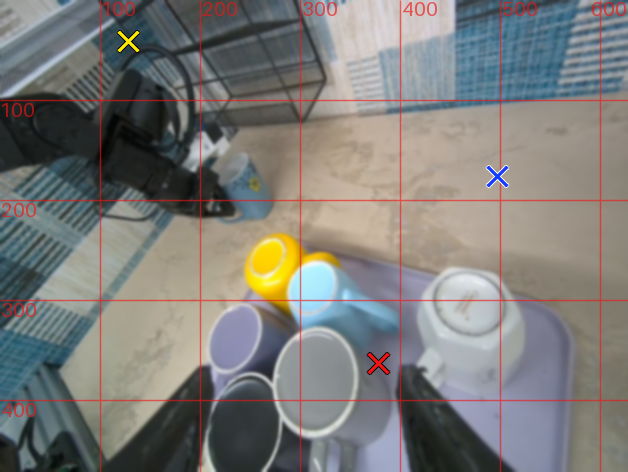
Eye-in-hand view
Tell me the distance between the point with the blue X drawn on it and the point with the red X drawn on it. about 28.9 centimetres
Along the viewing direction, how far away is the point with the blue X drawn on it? about 37.6 centimetres
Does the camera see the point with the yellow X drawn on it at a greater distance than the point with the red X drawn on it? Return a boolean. true
